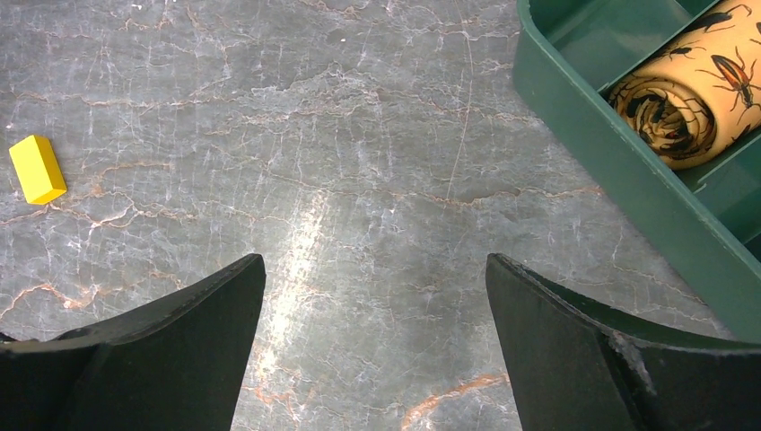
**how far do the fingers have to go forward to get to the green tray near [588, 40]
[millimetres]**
161

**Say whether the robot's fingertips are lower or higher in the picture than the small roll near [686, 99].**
Lower.

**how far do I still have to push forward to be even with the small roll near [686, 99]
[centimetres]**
6.8

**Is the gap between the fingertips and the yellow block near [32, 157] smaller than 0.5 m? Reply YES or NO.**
YES.

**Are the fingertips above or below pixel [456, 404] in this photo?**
Above.

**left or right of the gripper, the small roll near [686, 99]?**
right

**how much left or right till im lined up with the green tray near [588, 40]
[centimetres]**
right: 13.6

